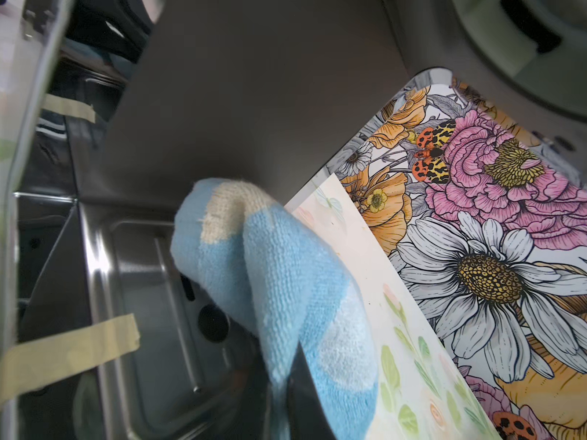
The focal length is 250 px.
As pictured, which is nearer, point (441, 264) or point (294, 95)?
point (294, 95)

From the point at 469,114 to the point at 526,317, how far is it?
42.1cm

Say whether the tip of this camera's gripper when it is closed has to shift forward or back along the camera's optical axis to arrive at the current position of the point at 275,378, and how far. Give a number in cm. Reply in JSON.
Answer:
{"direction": "back", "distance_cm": 2.4}

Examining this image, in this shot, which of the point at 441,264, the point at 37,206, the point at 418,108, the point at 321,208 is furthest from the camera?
the point at 418,108

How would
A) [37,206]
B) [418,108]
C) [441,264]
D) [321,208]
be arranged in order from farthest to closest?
[418,108] → [441,264] → [321,208] → [37,206]

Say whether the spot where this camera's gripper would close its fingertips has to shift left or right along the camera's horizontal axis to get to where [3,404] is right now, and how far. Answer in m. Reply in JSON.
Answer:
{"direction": "left", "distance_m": 0.075}

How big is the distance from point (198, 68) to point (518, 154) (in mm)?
664

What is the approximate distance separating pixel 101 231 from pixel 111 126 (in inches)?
1.74

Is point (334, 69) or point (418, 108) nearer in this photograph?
point (334, 69)

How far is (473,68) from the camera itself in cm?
11.4

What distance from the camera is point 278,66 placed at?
0.104 metres

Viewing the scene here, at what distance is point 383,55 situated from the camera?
0.403 ft

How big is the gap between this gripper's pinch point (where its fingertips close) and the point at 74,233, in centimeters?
9.8

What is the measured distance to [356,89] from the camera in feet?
0.435

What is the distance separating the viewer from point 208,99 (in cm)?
10.1

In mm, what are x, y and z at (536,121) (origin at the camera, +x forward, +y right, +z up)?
(108, 101, 39)

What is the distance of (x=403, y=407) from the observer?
0.846ft

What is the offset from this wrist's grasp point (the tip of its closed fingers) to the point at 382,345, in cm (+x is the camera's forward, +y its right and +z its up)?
(20.8, 11.0, -9.2)

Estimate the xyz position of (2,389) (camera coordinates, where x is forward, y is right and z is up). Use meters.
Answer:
(0.065, -0.080, -0.044)

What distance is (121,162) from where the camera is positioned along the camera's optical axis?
4.13 inches

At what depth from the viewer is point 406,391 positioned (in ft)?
0.924

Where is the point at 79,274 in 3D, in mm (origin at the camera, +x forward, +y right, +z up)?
(95, -86, -20)

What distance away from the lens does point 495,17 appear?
0.095 m

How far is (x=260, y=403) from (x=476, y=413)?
0.476 meters

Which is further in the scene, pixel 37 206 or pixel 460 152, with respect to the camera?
pixel 460 152

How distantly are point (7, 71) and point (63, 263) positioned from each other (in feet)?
0.509

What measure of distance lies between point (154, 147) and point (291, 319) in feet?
0.294
